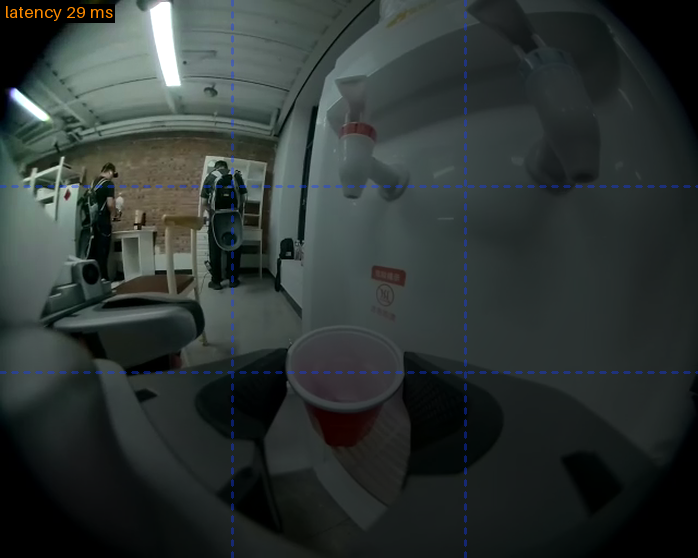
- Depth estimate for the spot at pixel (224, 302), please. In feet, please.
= 4.4
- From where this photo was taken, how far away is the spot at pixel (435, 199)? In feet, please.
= 0.3
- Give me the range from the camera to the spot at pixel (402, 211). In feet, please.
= 0.4
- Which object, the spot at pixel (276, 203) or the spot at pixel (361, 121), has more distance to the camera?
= spot at pixel (276, 203)
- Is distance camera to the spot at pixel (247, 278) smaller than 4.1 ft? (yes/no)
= no
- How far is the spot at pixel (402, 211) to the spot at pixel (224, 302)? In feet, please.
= 5.8
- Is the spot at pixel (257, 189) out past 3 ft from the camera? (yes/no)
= yes
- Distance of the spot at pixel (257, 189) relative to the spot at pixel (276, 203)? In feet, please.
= 2.3
